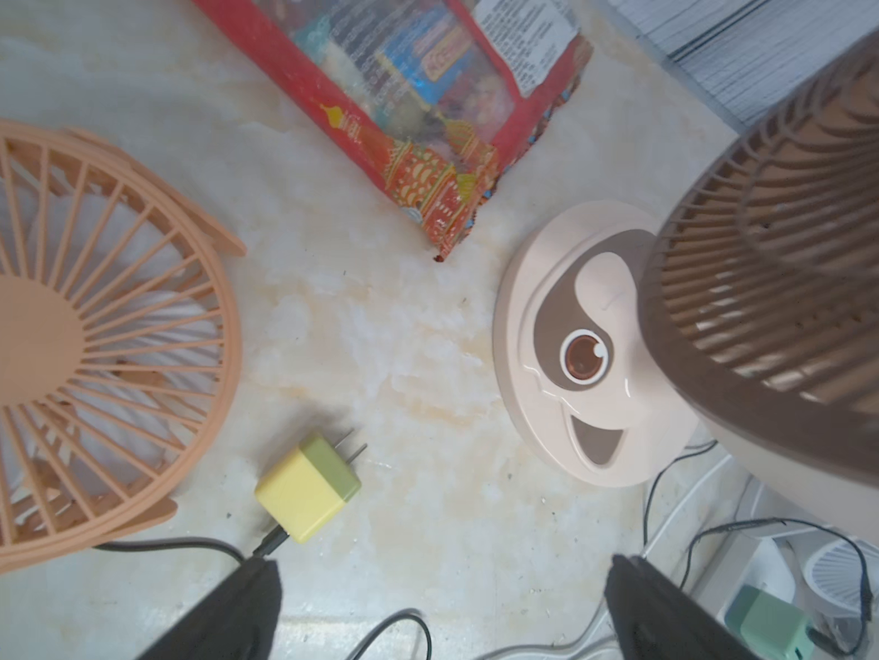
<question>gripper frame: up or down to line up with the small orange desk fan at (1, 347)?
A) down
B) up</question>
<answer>B)</answer>
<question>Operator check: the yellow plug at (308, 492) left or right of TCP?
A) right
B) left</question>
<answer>B)</answer>
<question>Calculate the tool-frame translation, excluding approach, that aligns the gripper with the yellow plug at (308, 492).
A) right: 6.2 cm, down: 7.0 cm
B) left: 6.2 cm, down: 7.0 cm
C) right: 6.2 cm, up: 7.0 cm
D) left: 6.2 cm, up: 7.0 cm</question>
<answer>B)</answer>
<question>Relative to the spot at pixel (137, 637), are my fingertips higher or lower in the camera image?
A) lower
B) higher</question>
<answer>B)</answer>
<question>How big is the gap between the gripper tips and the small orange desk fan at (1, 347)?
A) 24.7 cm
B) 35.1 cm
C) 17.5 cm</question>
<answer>C)</answer>
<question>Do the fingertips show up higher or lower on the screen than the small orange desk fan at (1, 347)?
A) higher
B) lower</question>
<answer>B)</answer>
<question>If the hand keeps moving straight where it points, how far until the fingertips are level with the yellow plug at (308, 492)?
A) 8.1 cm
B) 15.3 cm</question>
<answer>A)</answer>
